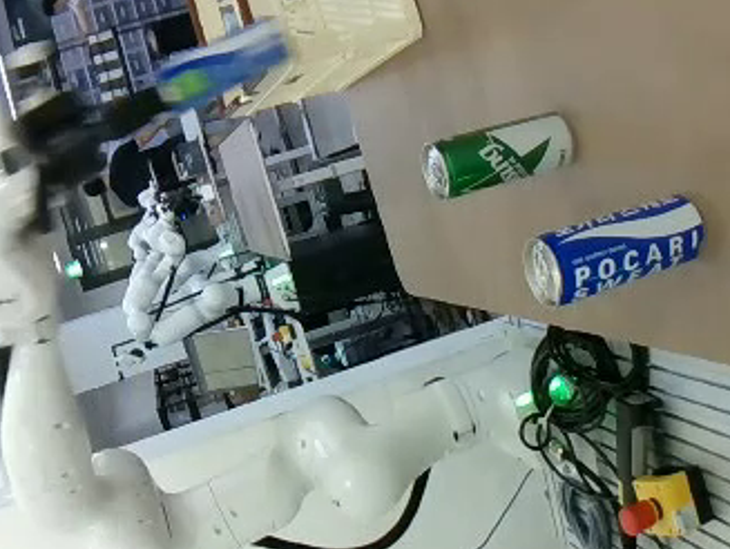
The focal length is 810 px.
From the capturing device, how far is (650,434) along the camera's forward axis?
0.96 meters

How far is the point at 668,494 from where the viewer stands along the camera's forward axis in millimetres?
886

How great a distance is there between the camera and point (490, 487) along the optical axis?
1.60 m

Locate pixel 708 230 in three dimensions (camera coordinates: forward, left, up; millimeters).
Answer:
(598, -267, 38)

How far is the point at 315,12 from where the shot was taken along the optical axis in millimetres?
888

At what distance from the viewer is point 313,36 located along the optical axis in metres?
0.89

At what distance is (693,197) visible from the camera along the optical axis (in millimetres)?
605

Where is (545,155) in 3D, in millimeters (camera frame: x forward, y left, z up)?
(715, -162, 109)

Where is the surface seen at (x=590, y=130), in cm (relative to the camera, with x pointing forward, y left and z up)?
(71.3, -20.3, 13.3)

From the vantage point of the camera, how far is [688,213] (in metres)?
0.59

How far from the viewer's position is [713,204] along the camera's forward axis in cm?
58.5

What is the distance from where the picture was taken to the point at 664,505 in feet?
2.91
